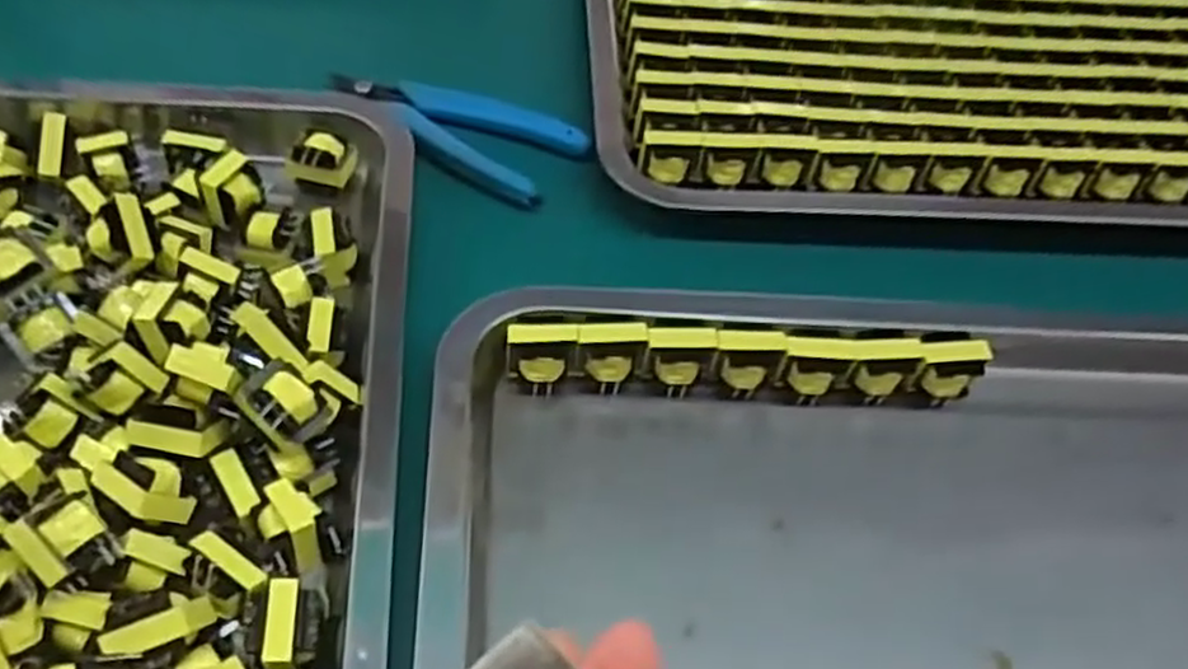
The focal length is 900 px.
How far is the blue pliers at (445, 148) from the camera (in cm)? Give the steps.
Edges: (330, 75), (584, 158)
True size parallel to the image plane ≈ 11.6 cm
Size in the image = √((584 - 330)² + (158 - 75)²) = 267 px
Depth = focal length × true size / size in the image = 900 × 11.6 / 267 = 39.1 cm
